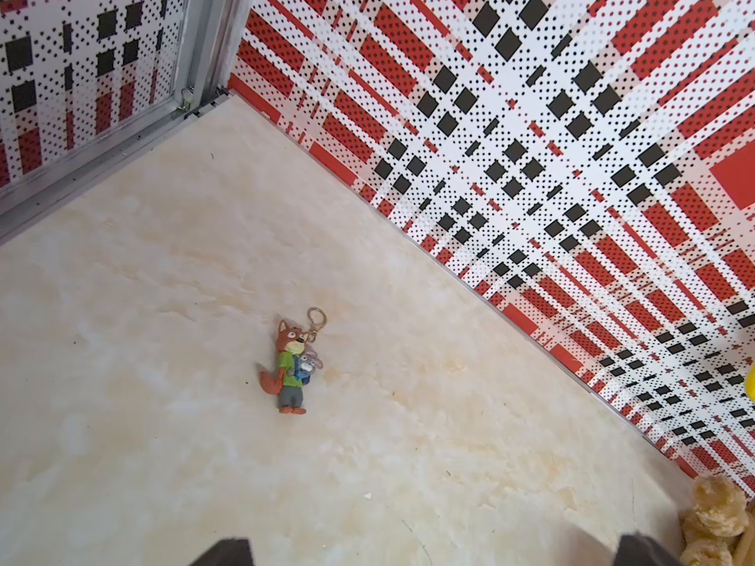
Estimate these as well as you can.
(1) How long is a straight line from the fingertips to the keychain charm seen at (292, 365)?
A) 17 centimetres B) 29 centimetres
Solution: B) 29 centimetres
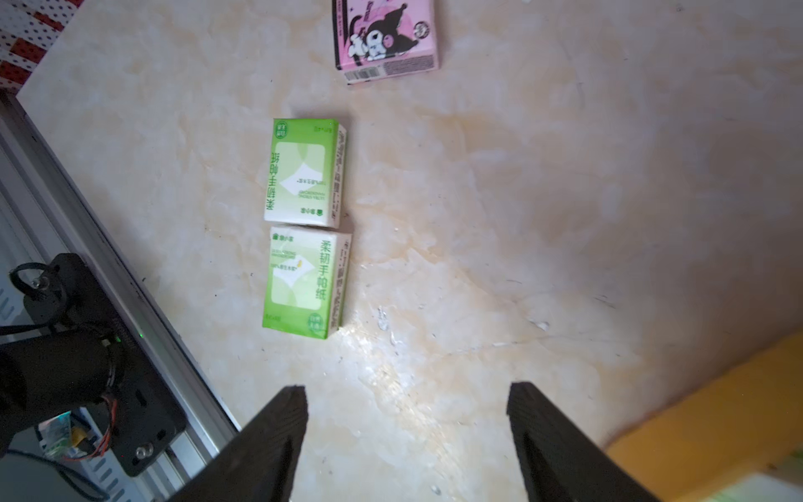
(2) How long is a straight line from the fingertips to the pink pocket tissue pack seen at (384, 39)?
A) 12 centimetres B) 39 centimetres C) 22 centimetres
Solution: C) 22 centimetres
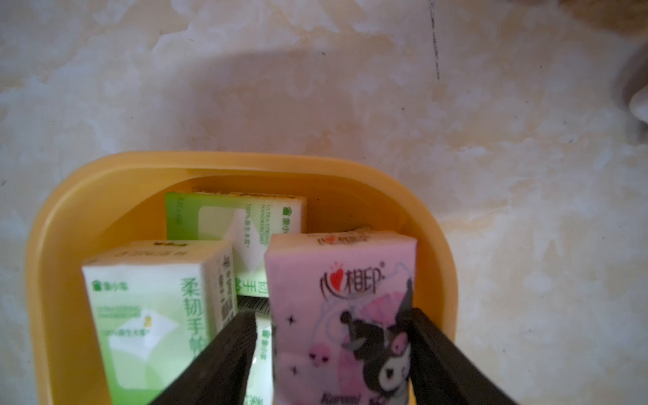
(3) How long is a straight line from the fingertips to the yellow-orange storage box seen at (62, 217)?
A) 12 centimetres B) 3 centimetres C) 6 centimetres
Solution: A) 12 centimetres
